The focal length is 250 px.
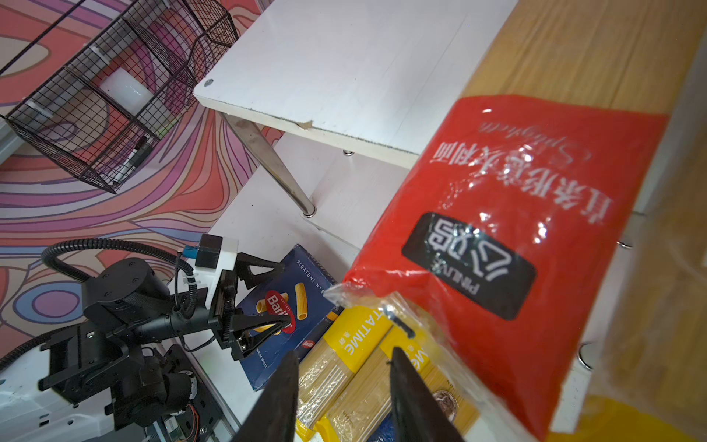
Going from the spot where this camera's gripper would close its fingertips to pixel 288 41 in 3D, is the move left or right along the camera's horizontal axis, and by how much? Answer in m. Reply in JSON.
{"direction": "left", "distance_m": 0.053}

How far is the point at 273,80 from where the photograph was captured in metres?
0.243

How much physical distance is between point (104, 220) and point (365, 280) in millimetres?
710

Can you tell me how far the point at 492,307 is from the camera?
0.078m

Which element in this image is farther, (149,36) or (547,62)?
(149,36)

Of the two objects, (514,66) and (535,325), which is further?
(514,66)

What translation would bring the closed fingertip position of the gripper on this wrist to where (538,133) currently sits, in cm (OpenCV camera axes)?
(7.8, -8.2, 0.1)

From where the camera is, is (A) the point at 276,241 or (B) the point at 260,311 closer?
(B) the point at 260,311

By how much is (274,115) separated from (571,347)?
226mm

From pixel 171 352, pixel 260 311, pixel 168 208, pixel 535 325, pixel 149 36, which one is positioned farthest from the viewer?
pixel 168 208

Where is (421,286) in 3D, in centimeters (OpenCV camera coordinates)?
(2.9, 2.2, 8.6)

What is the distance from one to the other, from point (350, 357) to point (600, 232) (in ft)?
1.311

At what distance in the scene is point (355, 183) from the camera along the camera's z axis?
51.2 centimetres

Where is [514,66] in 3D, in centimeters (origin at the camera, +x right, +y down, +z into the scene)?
(8.4, -6.8, 11.8)

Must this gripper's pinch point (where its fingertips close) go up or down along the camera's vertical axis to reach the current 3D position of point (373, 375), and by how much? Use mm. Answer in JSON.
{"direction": "down", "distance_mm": 179}

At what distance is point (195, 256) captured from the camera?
0.310 m

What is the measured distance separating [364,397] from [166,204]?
0.628 m

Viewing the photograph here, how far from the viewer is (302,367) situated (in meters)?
0.429

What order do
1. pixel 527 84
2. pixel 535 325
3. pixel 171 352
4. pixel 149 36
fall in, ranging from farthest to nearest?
pixel 171 352 > pixel 149 36 > pixel 527 84 > pixel 535 325

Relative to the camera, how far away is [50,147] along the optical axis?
0.434 m

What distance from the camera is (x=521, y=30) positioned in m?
0.130

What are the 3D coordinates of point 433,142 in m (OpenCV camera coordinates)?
(0.044, -0.034, 0.116)

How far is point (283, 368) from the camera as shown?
0.081 m

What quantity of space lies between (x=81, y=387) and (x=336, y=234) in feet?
1.284

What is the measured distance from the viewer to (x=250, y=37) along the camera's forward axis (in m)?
0.307

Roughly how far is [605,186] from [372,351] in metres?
0.398

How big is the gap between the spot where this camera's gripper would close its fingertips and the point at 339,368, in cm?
36.4
